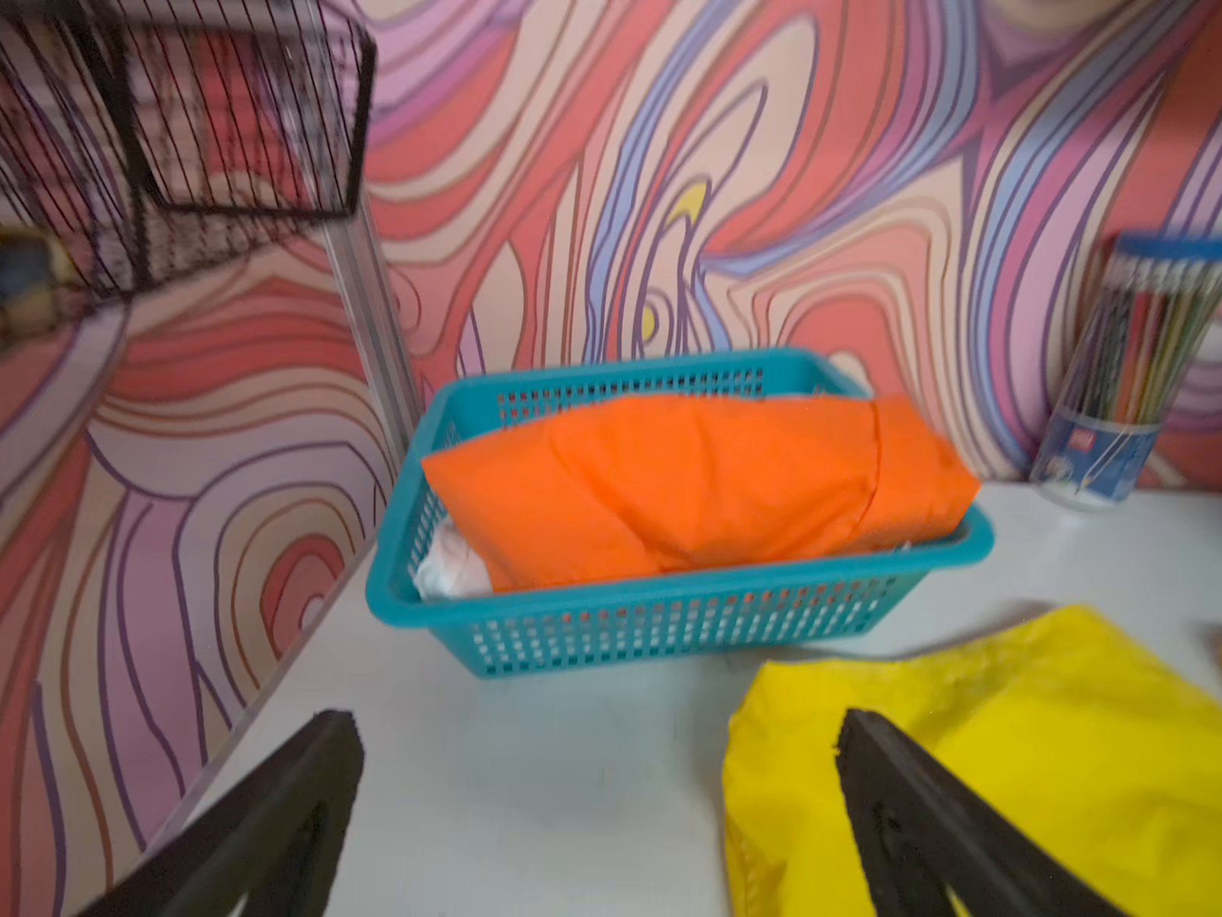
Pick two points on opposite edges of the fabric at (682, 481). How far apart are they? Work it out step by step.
Physical span ≈ 30.1 cm
Endpoints: (446, 507), (954, 452)
Span in pixels = sqrt((954 - 446)^2 + (507 - 452)^2) = 511 px
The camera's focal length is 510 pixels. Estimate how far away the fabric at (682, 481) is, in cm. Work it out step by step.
Distance from the camera = focal length * physical span / span in pixels = 510 * 30.1 / 511 = 30.0 cm
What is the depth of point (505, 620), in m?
0.297
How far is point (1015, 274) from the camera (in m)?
0.423
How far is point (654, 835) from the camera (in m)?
0.273
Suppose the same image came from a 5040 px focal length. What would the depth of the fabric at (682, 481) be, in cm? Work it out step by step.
Distance from the camera = focal length * physical span / span in pixels = 5040 * 30.1 / 511 = 296.9 cm
